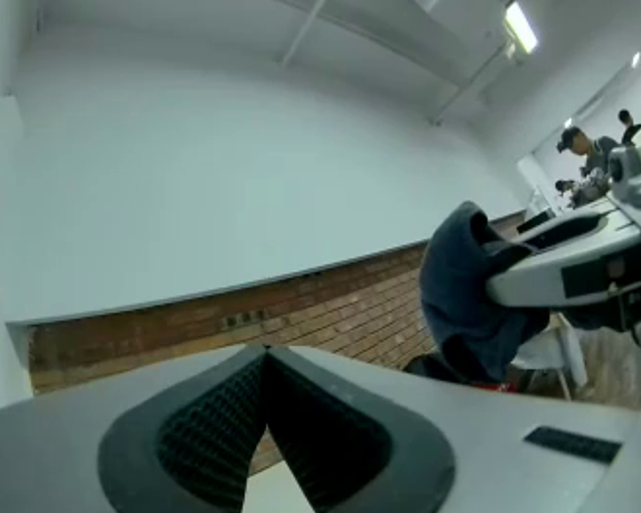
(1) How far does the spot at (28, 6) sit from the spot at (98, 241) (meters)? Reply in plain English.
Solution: The Euclidean distance from the spot at (98, 241) to the spot at (28, 6) measures 1.522 m.
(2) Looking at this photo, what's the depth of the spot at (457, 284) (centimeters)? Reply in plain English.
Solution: The depth of the spot at (457, 284) is 20.0 cm.
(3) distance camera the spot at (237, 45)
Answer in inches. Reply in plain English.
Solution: From where the picture was taken, the spot at (237, 45) is about 71.6 in away.
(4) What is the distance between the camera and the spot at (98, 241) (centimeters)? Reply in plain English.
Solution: The spot at (98, 241) is at a depth of 84.0 cm.
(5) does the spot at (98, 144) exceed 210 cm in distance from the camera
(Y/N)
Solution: N
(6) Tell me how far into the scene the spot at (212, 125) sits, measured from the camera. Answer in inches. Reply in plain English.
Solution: Measured from the camera, the spot at (212, 125) is 53.5 in away.
